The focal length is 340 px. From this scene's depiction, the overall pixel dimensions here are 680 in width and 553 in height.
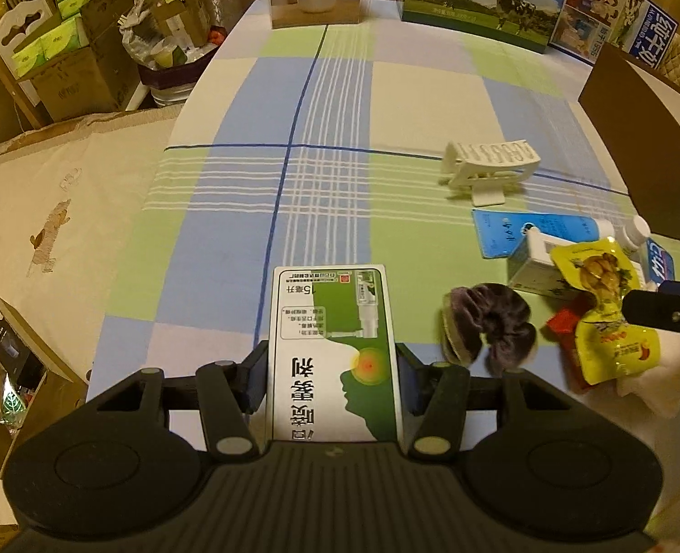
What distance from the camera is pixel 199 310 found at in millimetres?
214

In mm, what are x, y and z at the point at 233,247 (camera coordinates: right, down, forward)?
(-78, -21, 238)

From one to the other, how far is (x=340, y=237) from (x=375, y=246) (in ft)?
0.086

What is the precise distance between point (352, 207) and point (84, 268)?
57.3 cm

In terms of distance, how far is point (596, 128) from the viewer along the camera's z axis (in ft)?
1.109

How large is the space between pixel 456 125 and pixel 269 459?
34.4 cm

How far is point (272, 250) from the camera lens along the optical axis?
238 millimetres

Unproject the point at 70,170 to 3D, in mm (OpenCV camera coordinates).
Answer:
(-697, -269, 639)

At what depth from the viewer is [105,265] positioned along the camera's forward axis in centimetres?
52.6

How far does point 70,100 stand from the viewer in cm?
66.9

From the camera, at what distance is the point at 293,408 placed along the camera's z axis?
0.413 ft

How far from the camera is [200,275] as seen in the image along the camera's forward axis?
0.743 ft

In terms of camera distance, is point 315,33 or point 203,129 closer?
point 203,129

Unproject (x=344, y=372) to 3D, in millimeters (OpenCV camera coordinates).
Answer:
(2, 39, 134)

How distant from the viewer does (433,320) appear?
218 mm

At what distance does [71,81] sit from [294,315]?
105.9 cm

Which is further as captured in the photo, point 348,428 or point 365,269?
point 365,269

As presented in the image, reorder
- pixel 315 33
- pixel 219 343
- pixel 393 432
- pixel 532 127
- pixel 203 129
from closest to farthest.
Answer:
1. pixel 393 432
2. pixel 219 343
3. pixel 203 129
4. pixel 532 127
5. pixel 315 33

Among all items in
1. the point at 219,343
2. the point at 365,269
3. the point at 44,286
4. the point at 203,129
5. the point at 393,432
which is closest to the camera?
the point at 393,432

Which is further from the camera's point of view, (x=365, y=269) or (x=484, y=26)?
(x=484, y=26)

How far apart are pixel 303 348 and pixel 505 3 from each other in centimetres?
59.3

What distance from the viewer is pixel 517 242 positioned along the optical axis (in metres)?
0.246

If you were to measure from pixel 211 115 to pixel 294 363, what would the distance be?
0.947ft
